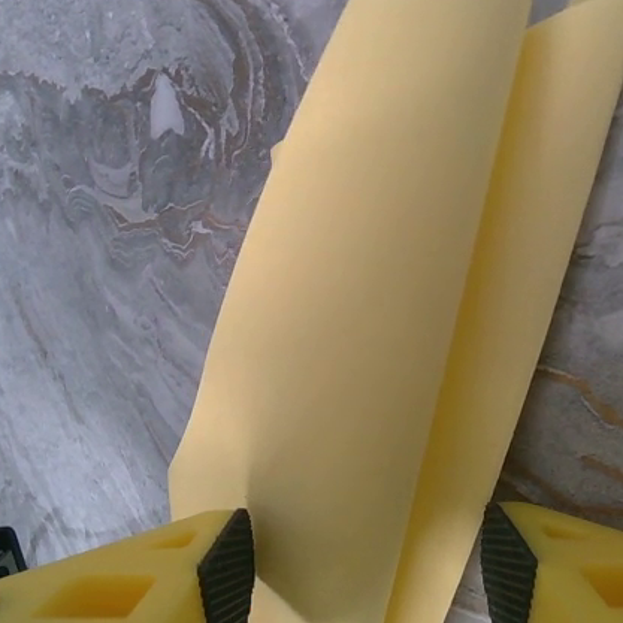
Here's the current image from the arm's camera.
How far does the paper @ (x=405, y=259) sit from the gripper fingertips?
4.4 centimeters
